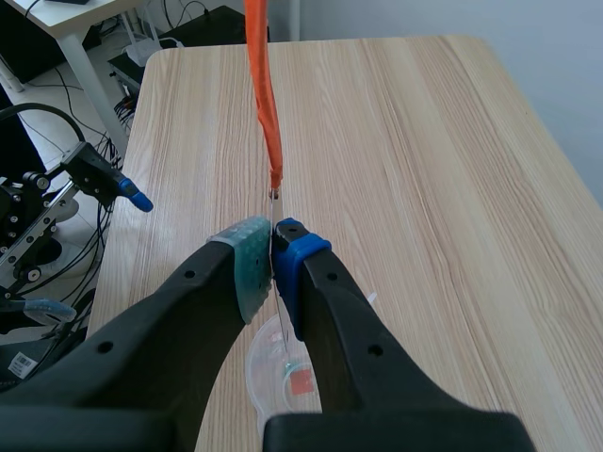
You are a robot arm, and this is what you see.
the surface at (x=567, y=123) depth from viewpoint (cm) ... 71.1
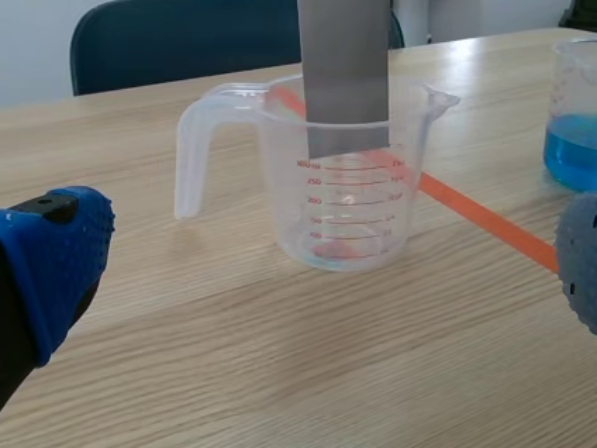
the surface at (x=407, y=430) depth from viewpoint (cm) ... 20.0
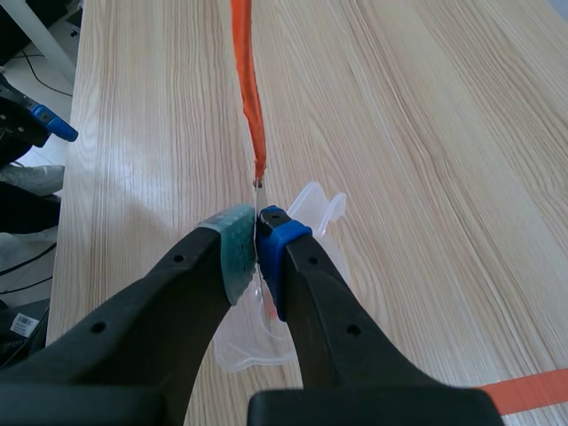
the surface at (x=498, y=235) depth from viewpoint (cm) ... 30.0
